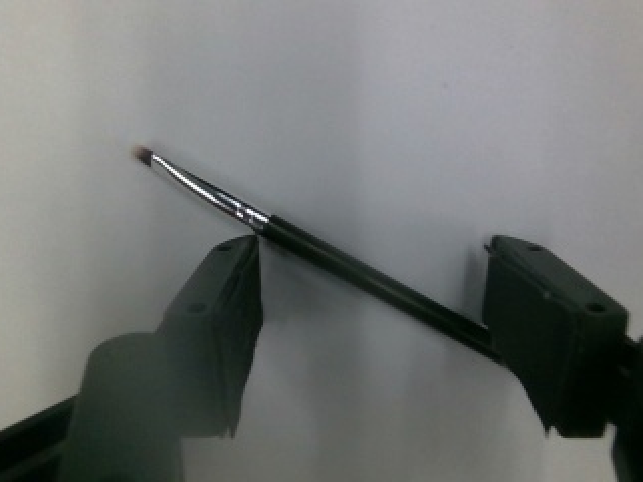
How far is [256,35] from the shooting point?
0.331ft

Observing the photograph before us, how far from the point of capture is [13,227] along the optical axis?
110 mm

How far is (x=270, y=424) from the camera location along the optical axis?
112 mm

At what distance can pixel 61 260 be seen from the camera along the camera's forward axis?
0.110m

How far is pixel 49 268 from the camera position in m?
0.110

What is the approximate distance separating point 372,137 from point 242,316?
0.052 meters

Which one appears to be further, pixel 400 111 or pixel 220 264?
pixel 400 111

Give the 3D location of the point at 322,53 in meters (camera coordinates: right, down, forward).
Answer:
(0.000, -0.043, 0.100)

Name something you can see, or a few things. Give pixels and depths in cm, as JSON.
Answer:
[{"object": "thin brush", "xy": [312, 246], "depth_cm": 10.3}]

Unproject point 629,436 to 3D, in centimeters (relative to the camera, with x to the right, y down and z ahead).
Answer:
(4.3, 2.8, 6.0)

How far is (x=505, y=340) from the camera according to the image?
0.082 metres

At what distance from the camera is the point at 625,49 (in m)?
0.096

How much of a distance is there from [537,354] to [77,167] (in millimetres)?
108

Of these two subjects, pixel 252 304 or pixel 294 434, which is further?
pixel 294 434

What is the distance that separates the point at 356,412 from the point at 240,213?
0.189ft

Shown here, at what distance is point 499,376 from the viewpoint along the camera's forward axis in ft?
0.350

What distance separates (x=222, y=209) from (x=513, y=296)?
67 mm

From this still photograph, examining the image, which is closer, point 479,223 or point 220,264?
point 220,264
